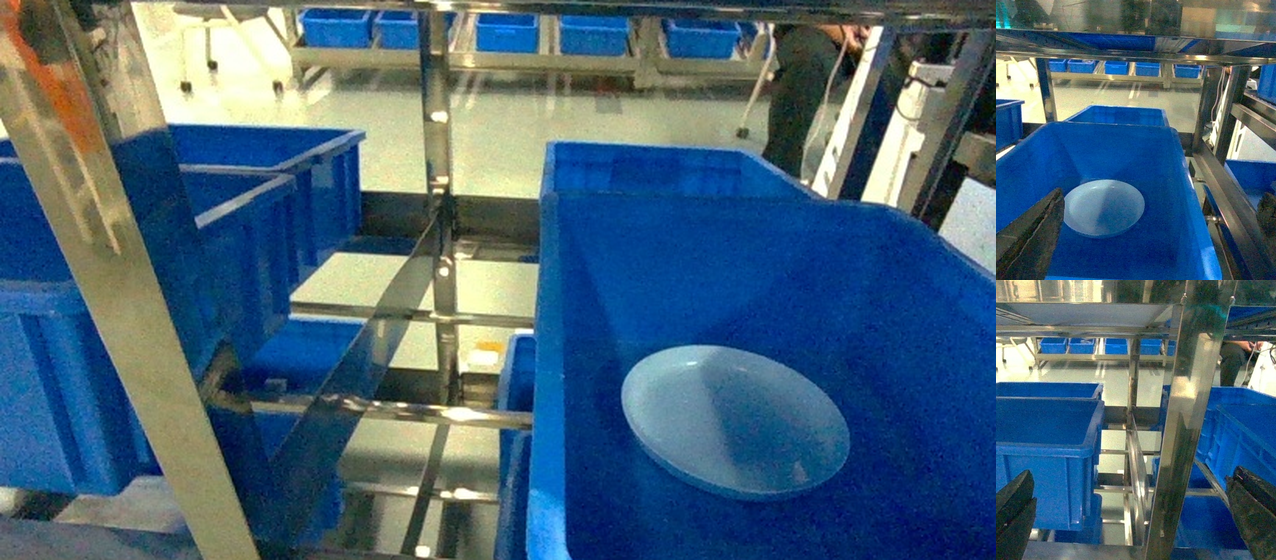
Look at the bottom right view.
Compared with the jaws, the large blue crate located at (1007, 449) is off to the left.
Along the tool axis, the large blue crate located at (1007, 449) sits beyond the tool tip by 20.9 cm.
